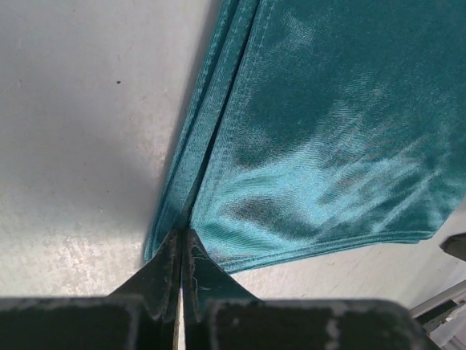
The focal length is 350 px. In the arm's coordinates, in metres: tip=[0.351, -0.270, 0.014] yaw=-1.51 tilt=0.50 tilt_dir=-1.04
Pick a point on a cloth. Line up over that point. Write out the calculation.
Cloth: pixel (355, 115)
Going straight down, the gripper lands at: (180, 231)
Offset right in the image ≈ 0.087 m
Offset up in the image ≈ 0.038 m
Image right, in the arm's axes = (cos(yaw), sin(yaw)) = (cos(-1.51), sin(-1.51)) = (0.061, -0.998)
Image up, in the arm's axes = (-sin(yaw), cos(yaw)) = (0.998, 0.061)
Move = offset right × image right + offset up × image up = 0.087 × (0.061, -0.998) + 0.038 × (0.998, 0.061) = (0.043, -0.085) m
Goal = tip + move = (0.351, -0.270) + (0.043, -0.085) = (0.394, -0.355) m
Distance to move = √(0.043² + (-0.085)²) = 0.095 m
Lined up before moving (within 0.02 m)? 0.095 ≥ 0.02, so no
